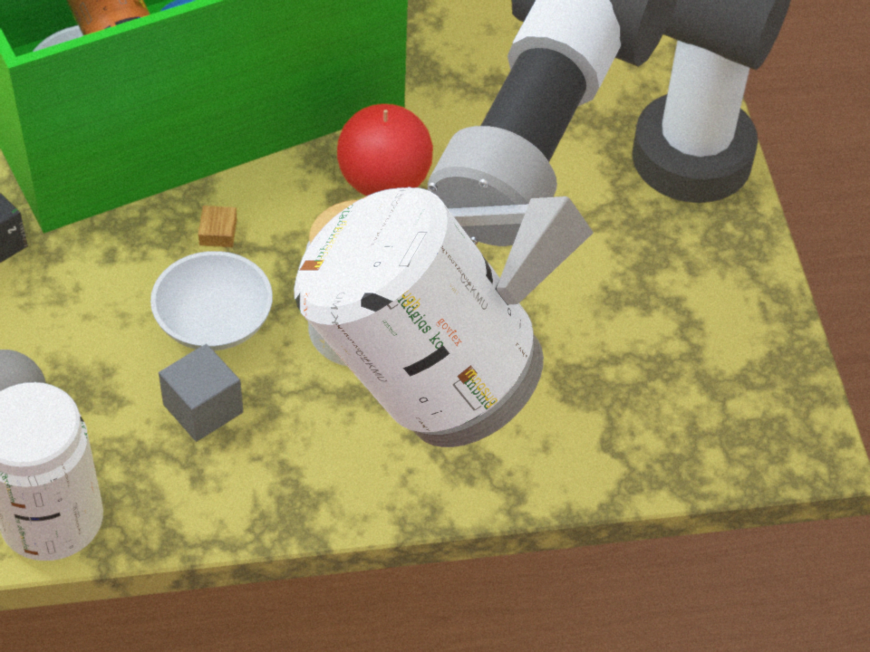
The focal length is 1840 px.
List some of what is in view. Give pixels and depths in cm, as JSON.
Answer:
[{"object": "cube", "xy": [201, 392], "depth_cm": 122.9}, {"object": "block", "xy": [217, 226], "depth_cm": 135.2}]

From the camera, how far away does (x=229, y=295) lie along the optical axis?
4.348 ft

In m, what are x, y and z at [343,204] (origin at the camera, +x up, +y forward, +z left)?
(0.083, 1.247, 0.062)

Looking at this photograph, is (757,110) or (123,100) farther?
(757,110)

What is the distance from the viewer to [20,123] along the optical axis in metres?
1.268

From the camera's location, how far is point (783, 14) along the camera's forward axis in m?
1.305

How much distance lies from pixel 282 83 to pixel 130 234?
0.158 m

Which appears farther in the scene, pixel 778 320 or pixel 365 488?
pixel 778 320

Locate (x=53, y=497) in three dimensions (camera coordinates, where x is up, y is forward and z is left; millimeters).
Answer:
(-106, 1131, 235)

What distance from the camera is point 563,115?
98.4 centimetres

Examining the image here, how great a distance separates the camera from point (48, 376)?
4.206 ft

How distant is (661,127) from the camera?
1.400 meters

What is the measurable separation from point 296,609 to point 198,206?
2.146 ft

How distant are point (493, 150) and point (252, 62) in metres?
0.432

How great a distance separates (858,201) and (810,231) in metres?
0.084

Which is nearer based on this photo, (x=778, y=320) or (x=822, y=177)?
(x=778, y=320)

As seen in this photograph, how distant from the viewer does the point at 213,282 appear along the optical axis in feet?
4.356

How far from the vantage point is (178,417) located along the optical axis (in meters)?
1.254
